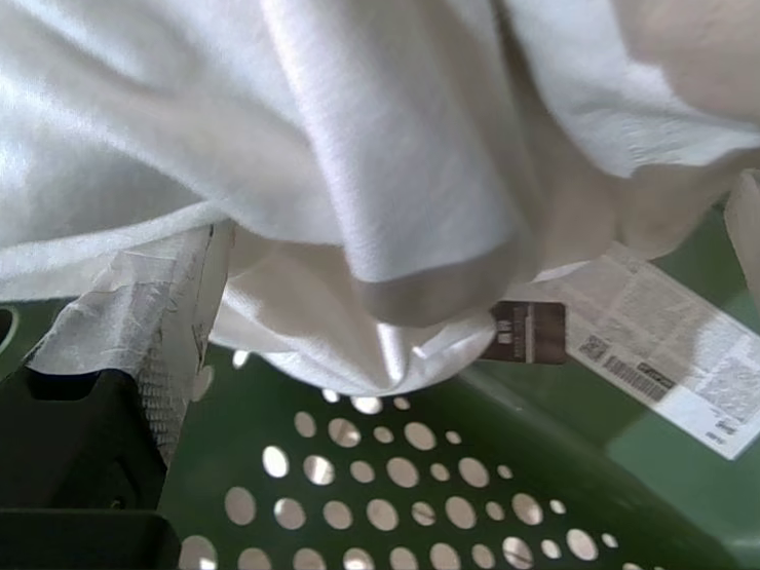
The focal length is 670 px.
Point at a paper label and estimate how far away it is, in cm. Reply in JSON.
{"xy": [673, 348], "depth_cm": 36.1}
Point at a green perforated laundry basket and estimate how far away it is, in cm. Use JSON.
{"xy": [384, 503], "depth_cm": 31.4}
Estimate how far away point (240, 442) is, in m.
0.295
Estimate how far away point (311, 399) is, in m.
0.335
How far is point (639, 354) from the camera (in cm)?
36.5
